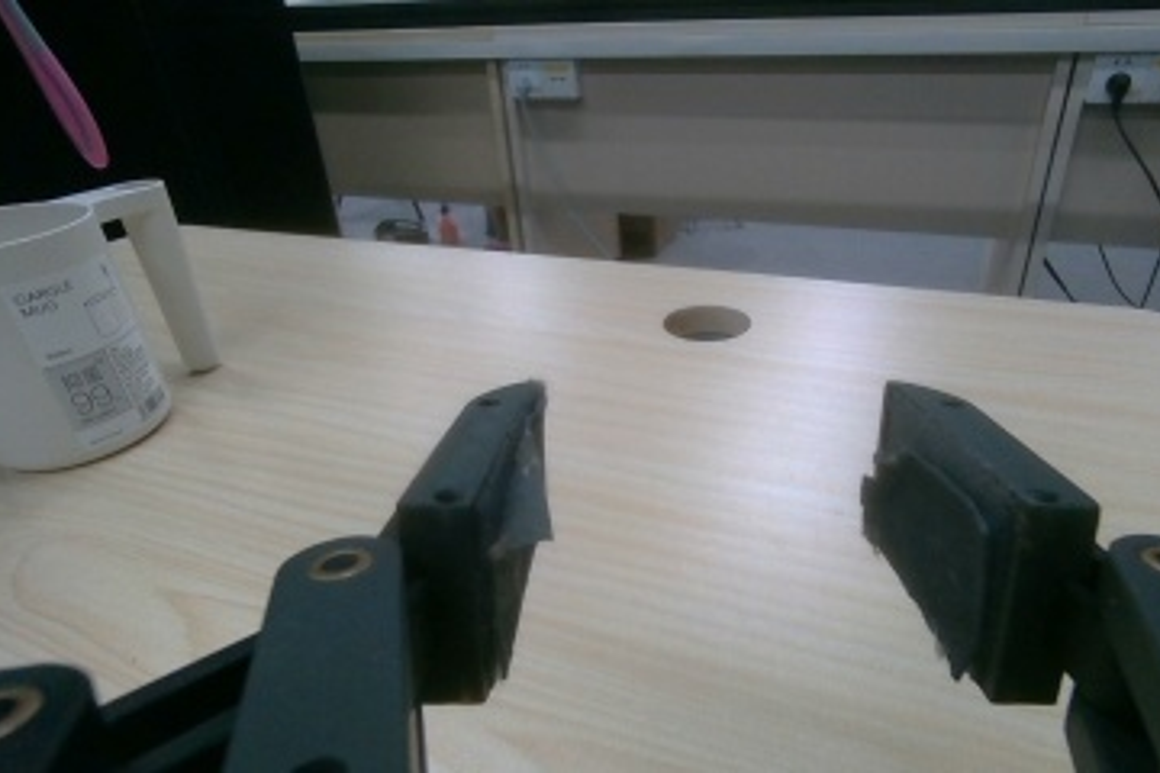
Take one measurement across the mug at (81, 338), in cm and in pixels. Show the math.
Actual size ≈ 11.5 cm
Edge pixels: (57, 202), (103, 456)
Size in the image = √((103 - 57)² + (456 - 202)²) = 258 px
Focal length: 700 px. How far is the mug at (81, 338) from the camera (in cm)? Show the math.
Distance = focal length · actual size / size in the image = 700 · 11.5 / 258 = 31.2 cm
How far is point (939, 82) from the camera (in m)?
1.343
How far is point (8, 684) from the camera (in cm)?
5.3
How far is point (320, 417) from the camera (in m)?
0.328
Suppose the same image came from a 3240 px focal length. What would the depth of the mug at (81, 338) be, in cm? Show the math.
Distance = focal length · actual size / size in the image = 3240 · 11.5 / 258 = 144.4 cm
